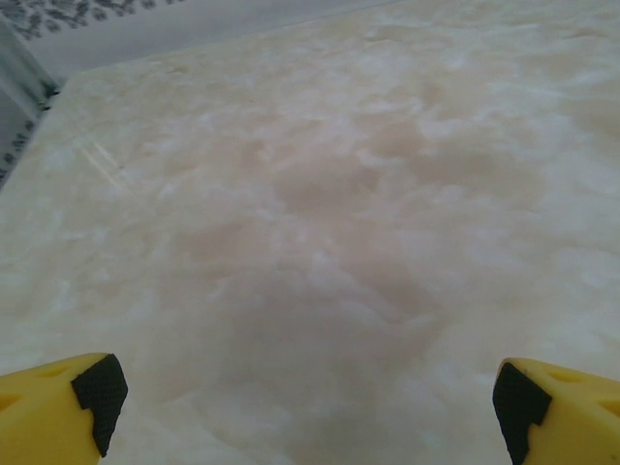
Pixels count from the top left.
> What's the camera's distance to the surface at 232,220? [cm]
Roughly 26.4 cm from the viewpoint.
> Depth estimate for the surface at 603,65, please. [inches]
About 10.8 in from the camera.
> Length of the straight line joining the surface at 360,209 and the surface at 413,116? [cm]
Just about 9.3 cm.
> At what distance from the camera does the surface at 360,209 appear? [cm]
Approximately 24.6 cm.
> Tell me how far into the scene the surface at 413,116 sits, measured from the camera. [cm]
Estimated at 28.4 cm.
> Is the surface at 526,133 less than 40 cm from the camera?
yes
